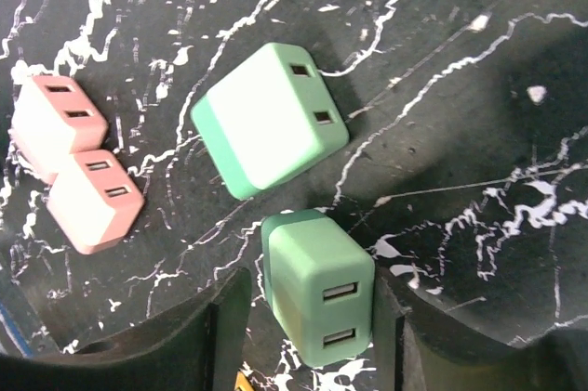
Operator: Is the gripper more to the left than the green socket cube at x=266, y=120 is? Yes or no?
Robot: No.
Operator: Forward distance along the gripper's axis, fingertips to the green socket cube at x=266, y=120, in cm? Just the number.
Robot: 3.3
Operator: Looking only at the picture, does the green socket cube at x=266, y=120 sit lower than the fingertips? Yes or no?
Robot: No.
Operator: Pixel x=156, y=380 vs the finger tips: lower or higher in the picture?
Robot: Lower.
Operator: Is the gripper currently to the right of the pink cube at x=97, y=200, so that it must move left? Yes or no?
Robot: Yes.
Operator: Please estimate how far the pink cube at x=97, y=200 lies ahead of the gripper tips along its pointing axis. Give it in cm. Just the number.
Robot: 6.2
